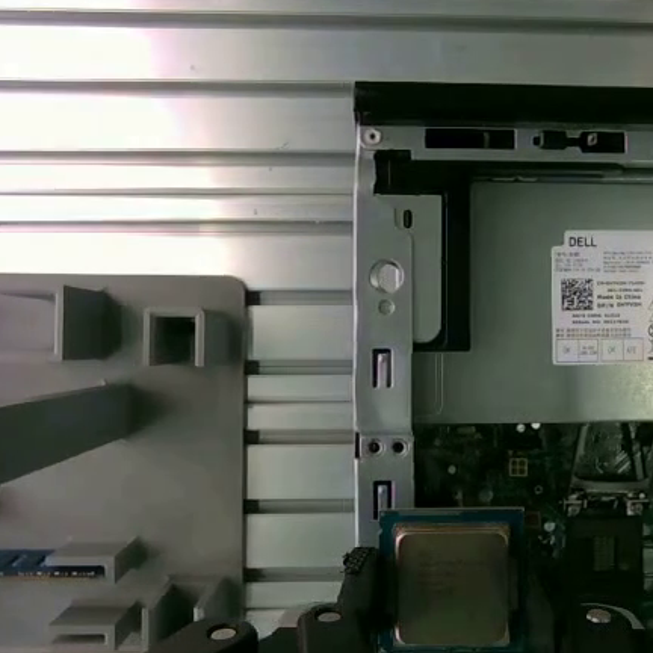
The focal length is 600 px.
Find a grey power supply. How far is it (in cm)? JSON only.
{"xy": [614, 298], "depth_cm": 19.0}
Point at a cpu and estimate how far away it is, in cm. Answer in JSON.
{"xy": [452, 584], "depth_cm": 15.1}
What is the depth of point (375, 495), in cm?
17.2
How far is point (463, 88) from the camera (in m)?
0.173
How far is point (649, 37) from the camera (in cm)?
35.0
